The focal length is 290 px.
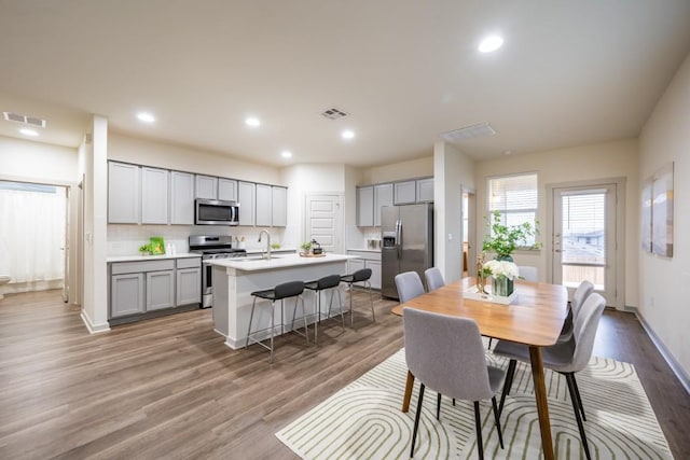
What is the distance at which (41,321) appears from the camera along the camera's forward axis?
392cm

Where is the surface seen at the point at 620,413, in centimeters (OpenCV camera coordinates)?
(195, 130, 202)

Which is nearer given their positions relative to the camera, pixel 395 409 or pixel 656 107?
pixel 395 409

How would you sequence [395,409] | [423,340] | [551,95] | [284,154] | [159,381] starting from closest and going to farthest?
[423,340] → [395,409] → [159,381] → [551,95] → [284,154]

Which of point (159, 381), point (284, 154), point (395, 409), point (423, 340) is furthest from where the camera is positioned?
point (284, 154)

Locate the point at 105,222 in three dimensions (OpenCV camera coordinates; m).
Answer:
(-3.11, -0.10, 3.70)

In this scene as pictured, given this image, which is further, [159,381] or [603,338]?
[603,338]

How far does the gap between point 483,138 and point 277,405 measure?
4.47m

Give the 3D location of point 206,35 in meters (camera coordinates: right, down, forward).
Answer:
(-1.05, -1.48, 2.17)

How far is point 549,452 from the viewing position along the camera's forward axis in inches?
59.3

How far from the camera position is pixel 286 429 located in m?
1.87

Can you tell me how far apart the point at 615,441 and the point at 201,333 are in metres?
3.91

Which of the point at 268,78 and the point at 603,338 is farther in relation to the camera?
the point at 603,338

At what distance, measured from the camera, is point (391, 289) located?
5.29 m

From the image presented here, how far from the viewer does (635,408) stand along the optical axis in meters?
2.07

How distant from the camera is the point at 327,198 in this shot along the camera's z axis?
6.20 meters

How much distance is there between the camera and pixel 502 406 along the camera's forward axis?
1.98 m

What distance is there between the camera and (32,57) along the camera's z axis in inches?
96.0

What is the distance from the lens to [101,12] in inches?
76.9

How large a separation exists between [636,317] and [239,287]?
561 cm

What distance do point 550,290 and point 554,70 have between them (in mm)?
2005

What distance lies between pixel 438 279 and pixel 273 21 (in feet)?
8.74

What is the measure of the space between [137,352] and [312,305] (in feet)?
6.50
